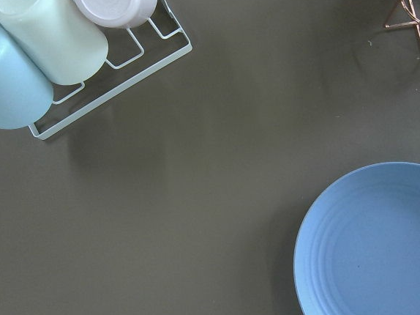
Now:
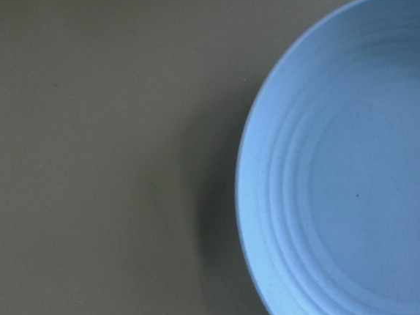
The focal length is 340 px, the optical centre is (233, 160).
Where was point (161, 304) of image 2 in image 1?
[250, 309]
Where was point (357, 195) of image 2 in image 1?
[359, 265]
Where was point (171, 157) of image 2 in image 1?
[262, 233]
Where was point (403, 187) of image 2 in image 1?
[386, 264]
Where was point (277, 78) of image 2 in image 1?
[319, 203]
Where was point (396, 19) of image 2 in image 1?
[385, 175]
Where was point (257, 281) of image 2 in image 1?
[301, 303]
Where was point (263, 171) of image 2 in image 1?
[308, 247]
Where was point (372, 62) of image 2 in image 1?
[372, 194]
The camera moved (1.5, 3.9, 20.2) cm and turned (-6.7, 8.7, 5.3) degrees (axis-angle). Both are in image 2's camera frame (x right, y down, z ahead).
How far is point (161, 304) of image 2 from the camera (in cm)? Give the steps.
Match in image 1: (250, 309)
Lens distortion: small
With the camera's turn undone = (250, 309) rotated by (6.7, -8.7, -5.3) degrees = (210, 264)
Shift in x = 210 - 161 = 49 px
Pixels from centre = 210 - 233 = -23 px
Depth = (focal length * move right - pixels from centre * move ahead) / shift = (340 * 1.5 - (-23) * 20.2) / 49 = (510 - (-464.6)) / 49 = 974.6 / 49 = 19.9 cm
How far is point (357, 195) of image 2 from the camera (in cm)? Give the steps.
Match in image 1: (359, 265)
Lens distortion: small
With the camera's turn undone = (359, 265) rotated by (6.7, -8.7, -5.3) degrees = (307, 210)
Shift in x = 307 - 357 = -50 px
Pixels from centre = 307 - 233 = 74 px
Depth = (focal length * move right - pixels from centre * move ahead) / shift = (340 * 1.5 - 74 * 20.2) / (-50) = (510 - 1494.8) / (-50) = -984.8 / (-50) = 19.7 cm
